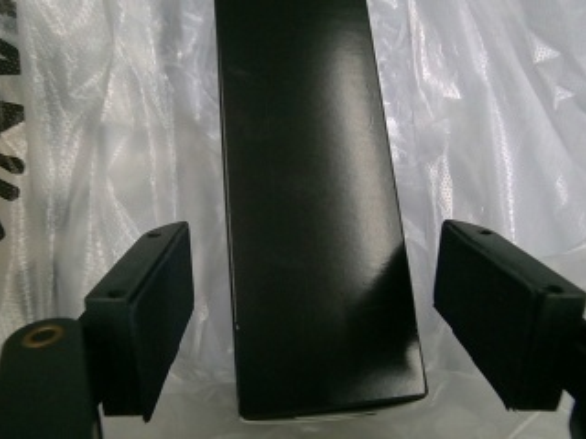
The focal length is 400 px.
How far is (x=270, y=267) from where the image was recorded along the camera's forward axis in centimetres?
9.0

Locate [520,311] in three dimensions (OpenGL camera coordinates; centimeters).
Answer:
(4.0, -1.6, -7.1)

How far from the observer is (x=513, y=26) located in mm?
170

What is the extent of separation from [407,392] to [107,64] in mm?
139

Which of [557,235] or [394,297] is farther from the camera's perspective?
[557,235]

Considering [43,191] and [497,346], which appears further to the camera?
[43,191]

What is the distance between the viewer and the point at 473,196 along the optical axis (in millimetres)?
168

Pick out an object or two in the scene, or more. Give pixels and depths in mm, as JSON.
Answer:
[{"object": "box", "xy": [312, 138], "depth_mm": 103}]

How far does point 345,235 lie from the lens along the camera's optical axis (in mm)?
95

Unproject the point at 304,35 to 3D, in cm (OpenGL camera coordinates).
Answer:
(0.3, 5.5, -11.8)

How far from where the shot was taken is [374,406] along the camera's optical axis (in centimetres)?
8.5

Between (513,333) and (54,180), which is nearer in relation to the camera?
(513,333)

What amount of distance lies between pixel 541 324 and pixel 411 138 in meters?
0.117

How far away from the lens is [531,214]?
164mm

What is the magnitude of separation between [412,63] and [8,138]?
0.537 ft

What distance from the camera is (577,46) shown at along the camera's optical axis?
0.524ft

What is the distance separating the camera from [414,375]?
0.087 metres

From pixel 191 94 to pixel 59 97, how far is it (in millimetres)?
48
